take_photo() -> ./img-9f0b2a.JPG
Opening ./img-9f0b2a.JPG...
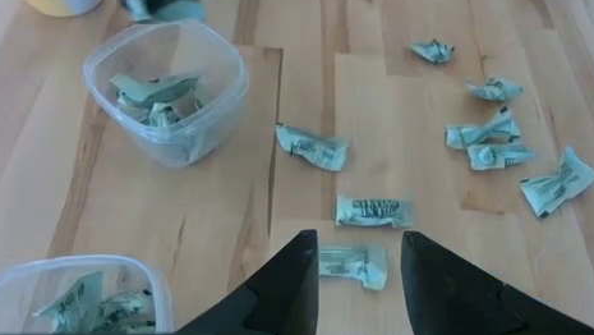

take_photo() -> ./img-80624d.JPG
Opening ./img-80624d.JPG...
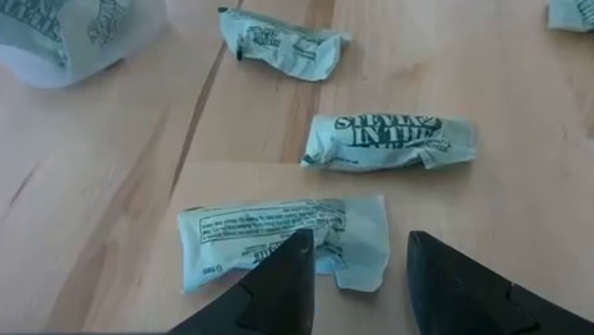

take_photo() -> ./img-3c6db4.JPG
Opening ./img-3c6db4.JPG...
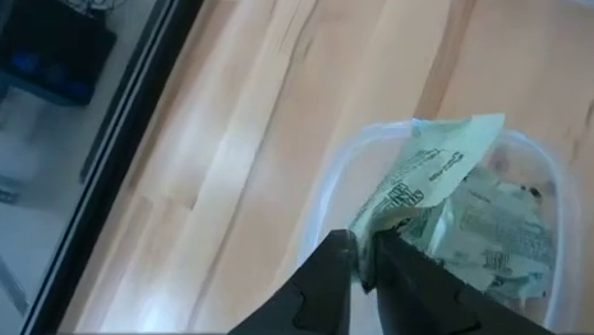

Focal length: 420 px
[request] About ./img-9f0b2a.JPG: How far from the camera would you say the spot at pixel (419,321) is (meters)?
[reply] approx. 0.089m
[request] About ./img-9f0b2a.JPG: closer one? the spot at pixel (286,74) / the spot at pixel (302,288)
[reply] the spot at pixel (302,288)
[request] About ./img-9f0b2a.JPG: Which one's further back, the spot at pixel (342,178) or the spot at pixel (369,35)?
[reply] the spot at pixel (369,35)
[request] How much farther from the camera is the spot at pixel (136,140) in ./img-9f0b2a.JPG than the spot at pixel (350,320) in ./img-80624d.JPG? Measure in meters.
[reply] 0.192m
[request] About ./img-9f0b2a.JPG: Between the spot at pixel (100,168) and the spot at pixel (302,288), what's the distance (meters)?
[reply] approx. 0.249m
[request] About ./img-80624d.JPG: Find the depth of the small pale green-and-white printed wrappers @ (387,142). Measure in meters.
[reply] approx. 0.121m
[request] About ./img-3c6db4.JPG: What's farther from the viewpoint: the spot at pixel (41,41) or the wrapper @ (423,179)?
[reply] the spot at pixel (41,41)
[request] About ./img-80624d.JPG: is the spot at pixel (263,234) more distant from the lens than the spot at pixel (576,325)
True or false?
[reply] true
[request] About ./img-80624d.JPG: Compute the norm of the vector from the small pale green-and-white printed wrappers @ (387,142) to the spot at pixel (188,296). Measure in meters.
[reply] approx. 0.071m
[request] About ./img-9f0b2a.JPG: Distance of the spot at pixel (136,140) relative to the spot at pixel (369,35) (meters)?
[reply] approx. 0.215m
